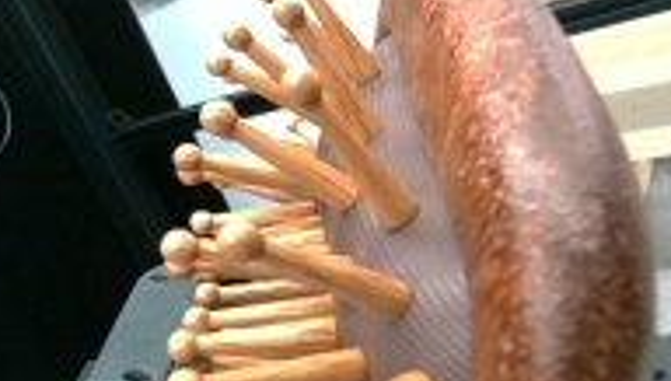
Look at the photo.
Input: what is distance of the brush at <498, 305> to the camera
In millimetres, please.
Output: 61
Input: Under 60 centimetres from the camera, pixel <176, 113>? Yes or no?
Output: no
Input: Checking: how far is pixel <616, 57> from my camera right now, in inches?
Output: 50.9
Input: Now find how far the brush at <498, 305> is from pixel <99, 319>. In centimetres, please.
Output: 160.8
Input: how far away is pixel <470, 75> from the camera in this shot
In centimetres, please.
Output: 7.1
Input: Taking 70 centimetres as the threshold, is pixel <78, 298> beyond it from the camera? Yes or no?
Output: yes
